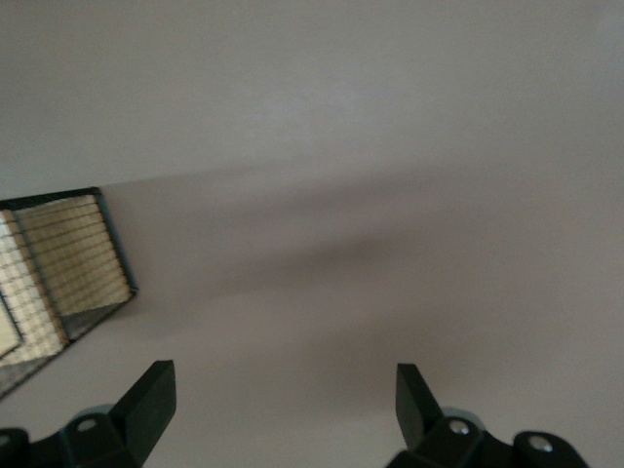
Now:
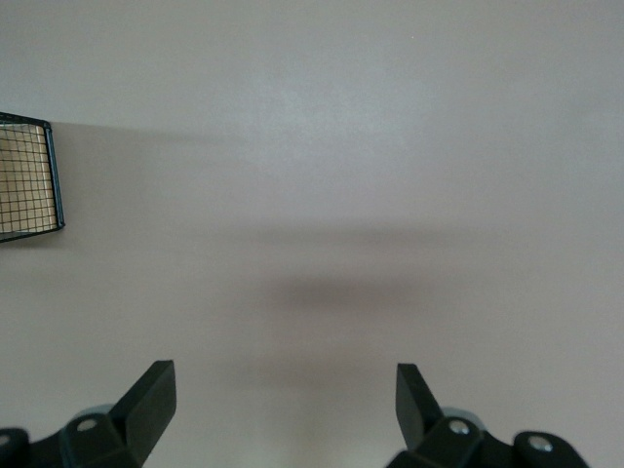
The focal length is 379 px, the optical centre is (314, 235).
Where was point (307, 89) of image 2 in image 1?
[365, 83]
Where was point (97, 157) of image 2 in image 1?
[156, 211]
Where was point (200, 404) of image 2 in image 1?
[320, 435]
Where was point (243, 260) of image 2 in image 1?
[334, 282]
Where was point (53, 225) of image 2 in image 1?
[129, 294]
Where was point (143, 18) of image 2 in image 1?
[170, 50]
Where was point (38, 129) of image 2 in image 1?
[90, 198]
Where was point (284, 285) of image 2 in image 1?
[383, 296]
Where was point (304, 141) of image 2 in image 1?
[374, 141]
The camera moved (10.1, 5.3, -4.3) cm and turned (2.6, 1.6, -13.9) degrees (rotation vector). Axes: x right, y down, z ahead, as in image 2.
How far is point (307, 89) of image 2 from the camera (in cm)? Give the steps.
Same point in image 1: (365, 83)
Lens distortion: small
Corrected for the turn = (365, 83) rotated by (-2.6, -1.6, 13.9) degrees = (386, 118)
Disparity in x = 386 - 307 = 79 px
Pixels from centre = 386 - 314 = 72 px
Depth = (focal length × move right - pixels from centre × move ahead) / disparity = (379 × 10.1 - 72 × (-4.3)) / 79 = (3827.9 - (-309.6)) / 79 = 4137.5 / 79 = 52.4 cm
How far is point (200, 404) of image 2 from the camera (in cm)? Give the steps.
Same point in image 1: (320, 435)
Lens distortion: small
Corrected for the turn = (320, 435) rotated by (-2.6, -1.6, 13.9) degrees = (258, 452)
Disparity in x = 258 - 200 = 58 px
Pixels from centre = 258 - 314 = -56 px
Depth = (focal length × move right - pixels from centre × move ahead) / disparity = (379 × 10.1 - (-56) × (-4.3)) / 58 = (3827.9 - 240.8) / 58 = 3587.1 / 58 = 61.8 cm
